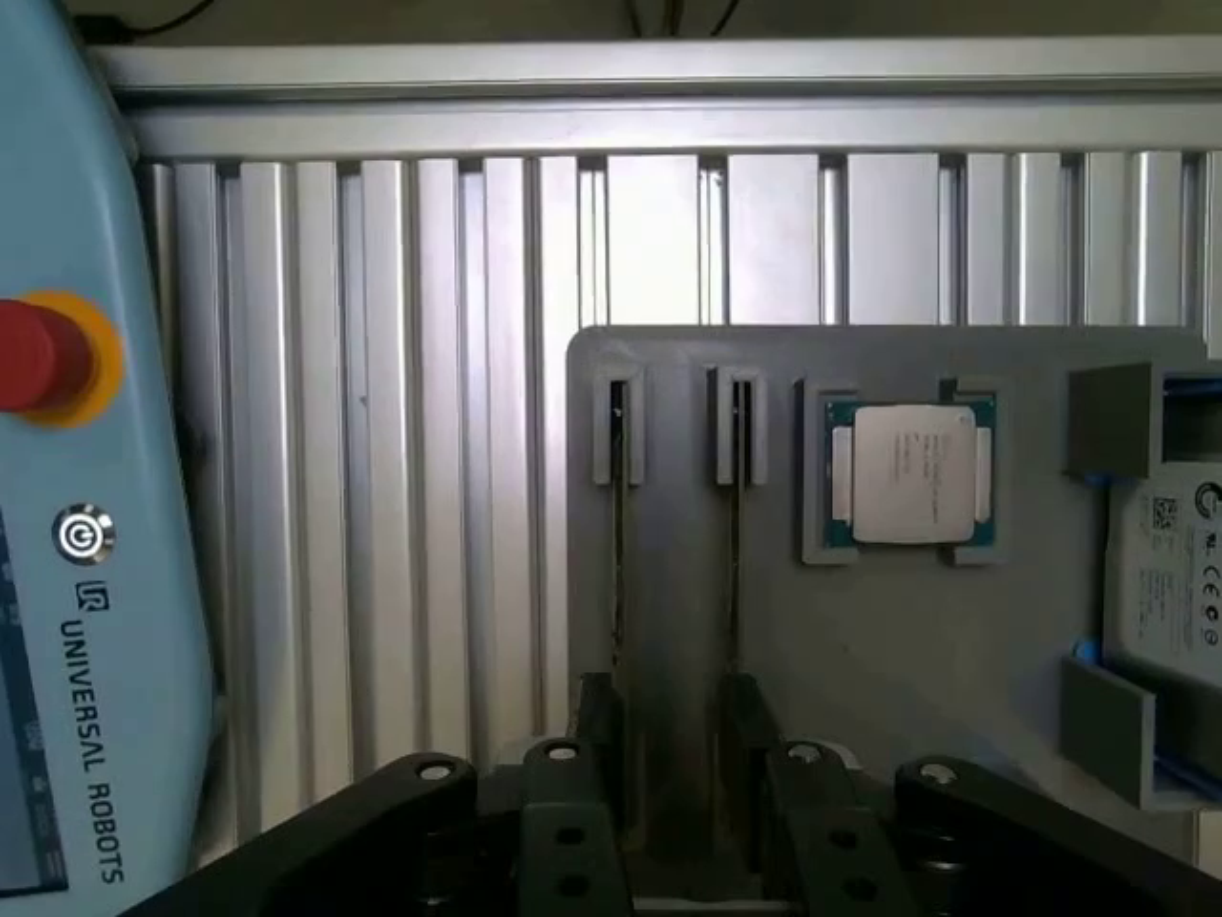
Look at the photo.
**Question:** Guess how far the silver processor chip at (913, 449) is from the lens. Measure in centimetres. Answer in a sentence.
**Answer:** The silver processor chip at (913, 449) lies at roughly 22.8cm from the camera.

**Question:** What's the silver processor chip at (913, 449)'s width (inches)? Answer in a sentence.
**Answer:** Measured across, the silver processor chip at (913, 449) comes to 1.5in.

